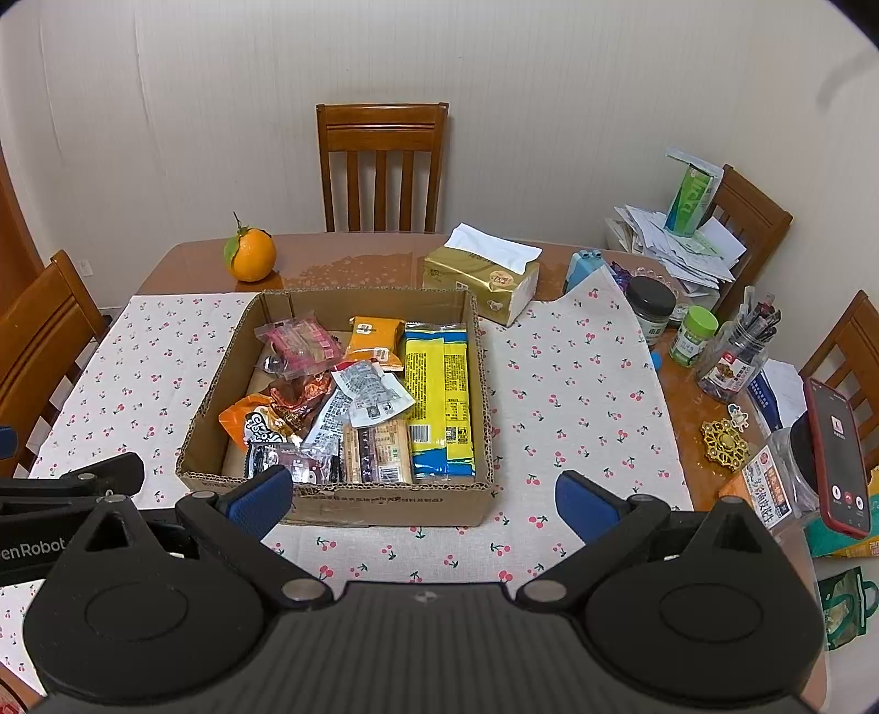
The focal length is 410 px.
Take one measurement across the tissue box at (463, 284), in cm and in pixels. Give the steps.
Physical size ≈ 15.1 cm
Endpoints: (423, 278), (533, 295)
Size in the image = √((533 − 423)² + (295 − 278)²) = 111 px
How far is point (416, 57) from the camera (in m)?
0.90
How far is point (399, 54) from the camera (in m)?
0.89
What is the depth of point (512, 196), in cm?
124.3
